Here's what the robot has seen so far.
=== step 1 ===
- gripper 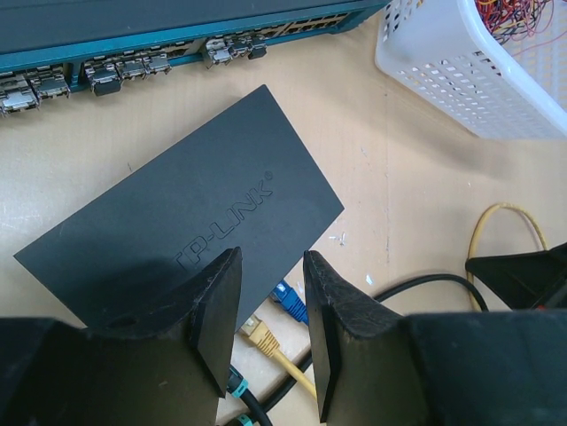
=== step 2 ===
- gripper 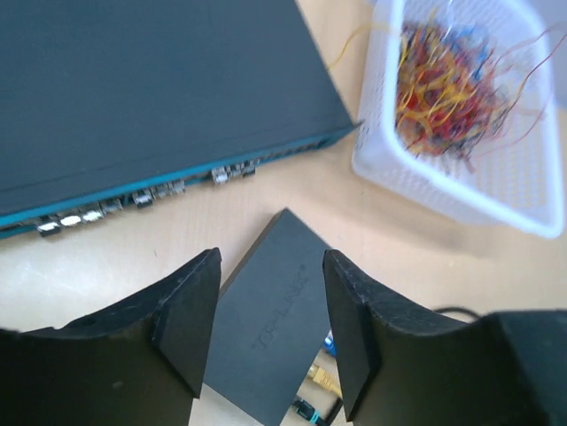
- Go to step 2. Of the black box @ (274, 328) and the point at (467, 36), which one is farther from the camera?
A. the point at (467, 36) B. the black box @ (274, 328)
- A
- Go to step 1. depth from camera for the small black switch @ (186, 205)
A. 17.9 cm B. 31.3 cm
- A
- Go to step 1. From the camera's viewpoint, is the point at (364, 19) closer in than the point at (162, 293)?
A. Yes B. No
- B
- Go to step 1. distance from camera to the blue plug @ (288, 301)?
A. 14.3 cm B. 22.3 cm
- B
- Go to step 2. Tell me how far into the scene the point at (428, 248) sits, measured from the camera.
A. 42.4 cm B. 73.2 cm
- A
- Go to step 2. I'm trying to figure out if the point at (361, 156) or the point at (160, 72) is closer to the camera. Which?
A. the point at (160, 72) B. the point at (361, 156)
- A
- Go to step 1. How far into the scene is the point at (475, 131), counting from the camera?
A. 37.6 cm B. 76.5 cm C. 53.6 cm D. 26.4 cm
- A
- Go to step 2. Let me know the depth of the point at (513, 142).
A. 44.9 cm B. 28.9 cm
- A
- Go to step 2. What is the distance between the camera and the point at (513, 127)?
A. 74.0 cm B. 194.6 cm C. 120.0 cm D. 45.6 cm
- D
